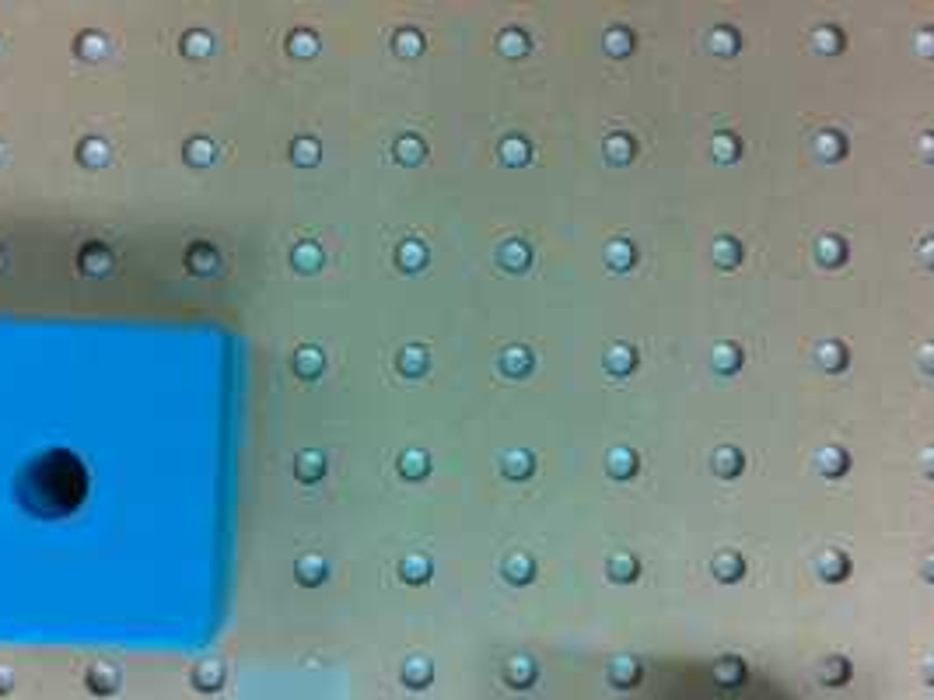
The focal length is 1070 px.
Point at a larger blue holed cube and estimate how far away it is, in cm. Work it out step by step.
Location: (54, 477)
Opposite edges: (53, 639), (66, 324)
Span in pixels = sqrt((66 - 53)^2 + (639 - 324)^2) = 315 px
Real span ≈ 6.7 cm
Depth = focal length * real span / span in pixels = 1070 * 6.7 / 315 = 22.8 cm
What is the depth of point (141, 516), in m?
0.230
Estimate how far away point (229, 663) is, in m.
0.261
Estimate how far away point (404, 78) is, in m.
0.260
